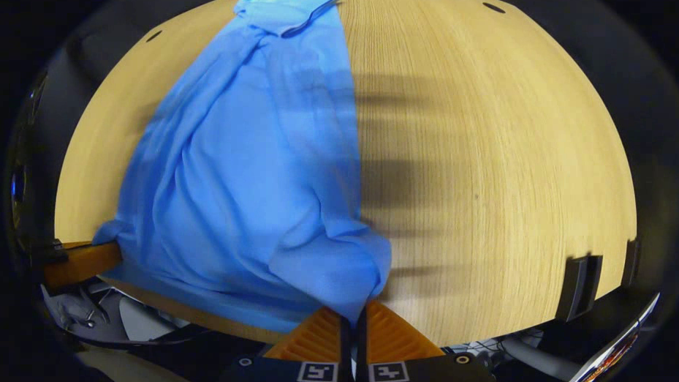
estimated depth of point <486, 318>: 13.7 cm
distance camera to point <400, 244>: 16.3 cm
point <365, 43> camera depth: 22.3 cm
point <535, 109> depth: 18.4 cm
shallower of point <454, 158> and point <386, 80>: Point <454, 158>
